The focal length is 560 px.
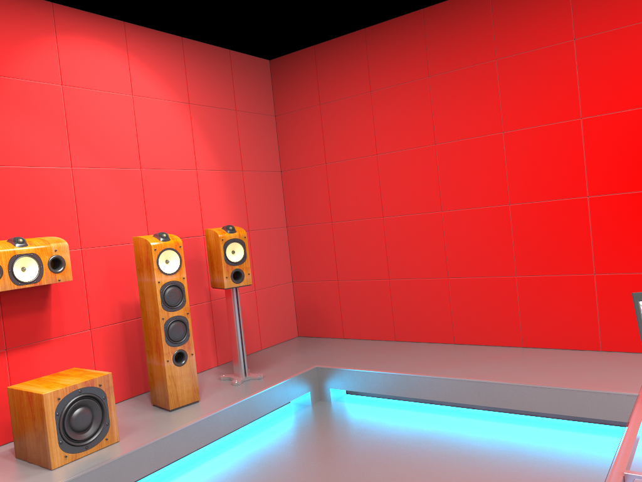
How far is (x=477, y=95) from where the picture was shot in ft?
12.8

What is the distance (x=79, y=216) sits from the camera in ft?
11.2

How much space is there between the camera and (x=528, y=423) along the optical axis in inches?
125

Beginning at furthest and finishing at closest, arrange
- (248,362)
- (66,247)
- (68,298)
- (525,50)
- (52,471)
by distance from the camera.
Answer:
(248,362), (525,50), (68,298), (66,247), (52,471)

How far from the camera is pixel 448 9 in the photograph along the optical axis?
157 inches

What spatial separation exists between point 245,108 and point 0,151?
2.07 metres

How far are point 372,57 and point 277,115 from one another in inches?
41.6

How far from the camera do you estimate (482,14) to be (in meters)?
3.84

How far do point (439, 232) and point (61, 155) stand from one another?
262 cm

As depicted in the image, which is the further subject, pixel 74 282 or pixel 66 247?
pixel 74 282

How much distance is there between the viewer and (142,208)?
3788 millimetres

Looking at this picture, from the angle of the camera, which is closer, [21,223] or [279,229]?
[21,223]

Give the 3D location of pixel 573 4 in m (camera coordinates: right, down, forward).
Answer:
(1.60, -1.49, 3.51)

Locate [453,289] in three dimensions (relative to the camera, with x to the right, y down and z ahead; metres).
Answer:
(0.99, 0.36, 4.15)

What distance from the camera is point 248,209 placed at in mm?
4634

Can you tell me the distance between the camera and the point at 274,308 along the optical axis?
190 inches

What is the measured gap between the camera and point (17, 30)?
318 centimetres

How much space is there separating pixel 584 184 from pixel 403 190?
4.24 feet

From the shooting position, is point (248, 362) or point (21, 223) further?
point (248, 362)

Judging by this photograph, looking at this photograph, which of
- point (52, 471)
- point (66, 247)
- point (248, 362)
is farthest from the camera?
point (248, 362)

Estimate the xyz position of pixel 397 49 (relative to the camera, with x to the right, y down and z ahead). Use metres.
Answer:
(0.59, -1.46, 4.24)

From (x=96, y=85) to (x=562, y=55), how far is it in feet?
9.82

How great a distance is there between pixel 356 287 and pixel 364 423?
141 cm
